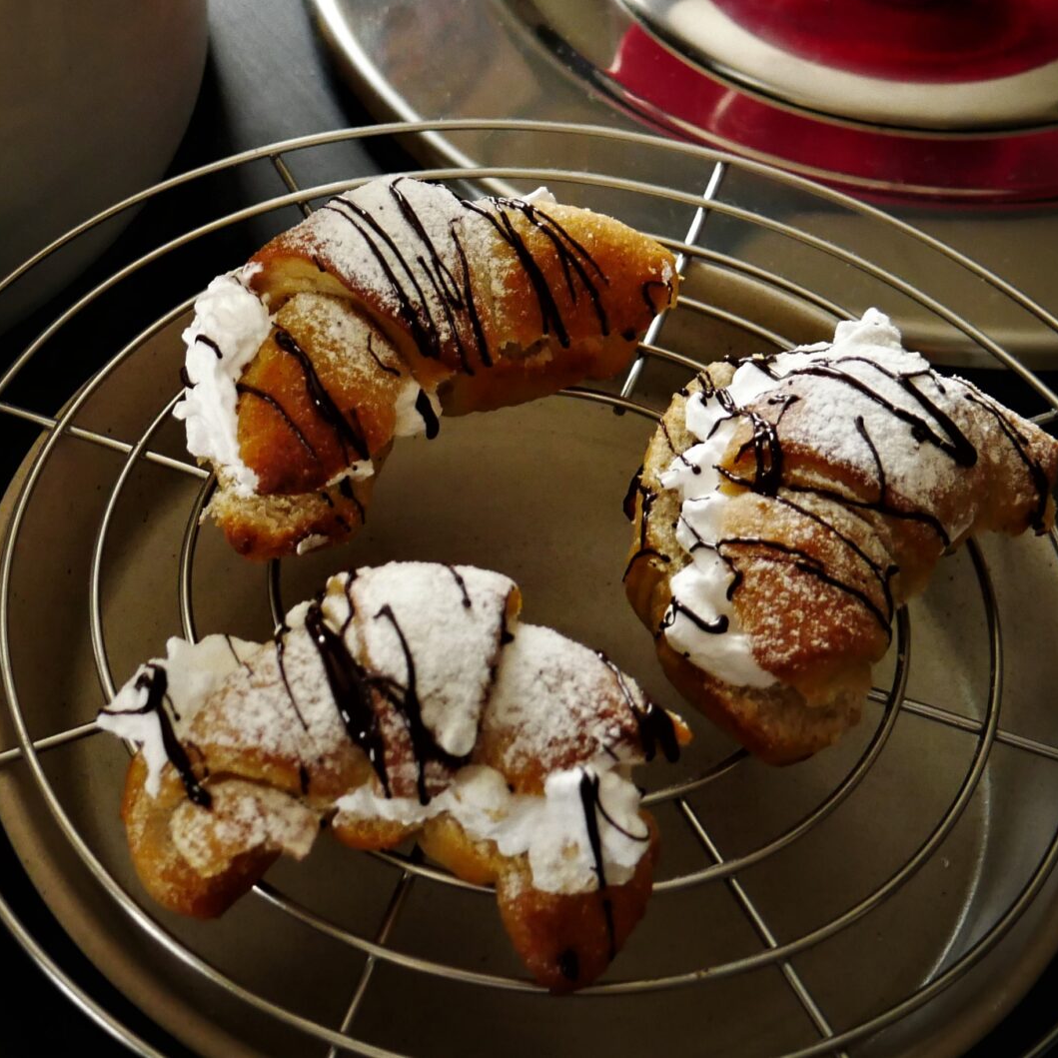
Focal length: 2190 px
Give the 3D distance separating the baked croissant at (401,759) and the spot at (335,664). Answer in m.
Looks like 0.016m.
Give the 3D distance separating the spot at (777,697) and the spot at (603,446). Answer in m.
Looks like 0.072m.
what depth is the baked croissant at (401,759) at
Answer in m.
Somewhere near 0.315m.
Is it more than 0.2m from the camera to the spot at (603,446)?
Yes.
I want to know how far the spot at (777,697) is from the camera. Answer in m.
Depth: 0.335m.
